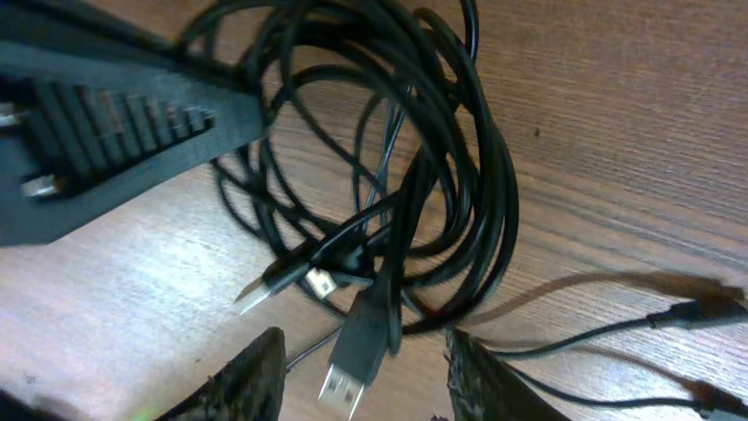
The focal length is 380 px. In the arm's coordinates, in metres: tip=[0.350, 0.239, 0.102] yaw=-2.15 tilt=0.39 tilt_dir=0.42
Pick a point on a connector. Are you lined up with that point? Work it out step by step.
Connector: at (713, 311)
Going straight down, the gripper lands at: (398, 302)
Error right in the picture: about 0.115 m
Error up in the picture: about -0.020 m
Picture right, in the arm's axes = (cos(yaw), sin(yaw)) = (cos(-2.15), sin(-2.15)) = (-0.547, -0.837)
Picture up, in the arm's axes = (-sin(yaw), cos(yaw)) = (0.837, -0.547)
Move = error right * picture right + error up * picture up = 0.115 * (-0.547, -0.837) + (-0.020) * (0.837, -0.547) = (-0.080, -0.085) m
Goal = tip + move = (0.350, 0.239) + (-0.080, -0.085) = (0.270, 0.154) m
Length of the move = sqrt((-0.080)^2 + (-0.085)^2) = 0.117 m
Lined up (within 0.02 m)? 0.117 >= 0.02, so no
